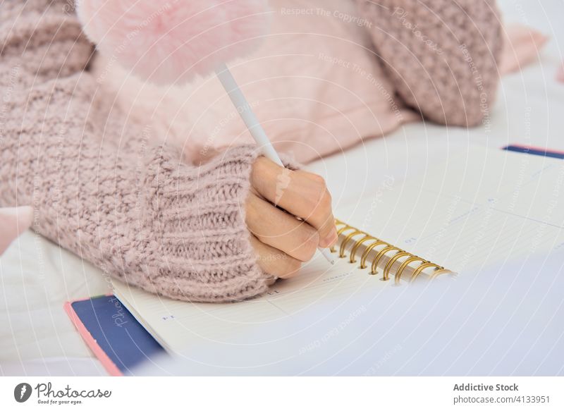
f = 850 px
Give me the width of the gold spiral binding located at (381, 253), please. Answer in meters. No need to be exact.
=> 0.02 meters
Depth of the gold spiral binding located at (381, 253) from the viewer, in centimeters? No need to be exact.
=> 55 centimeters
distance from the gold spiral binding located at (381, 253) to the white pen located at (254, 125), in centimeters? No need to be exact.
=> 12 centimeters
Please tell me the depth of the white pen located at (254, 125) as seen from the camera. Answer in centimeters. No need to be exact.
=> 53 centimeters
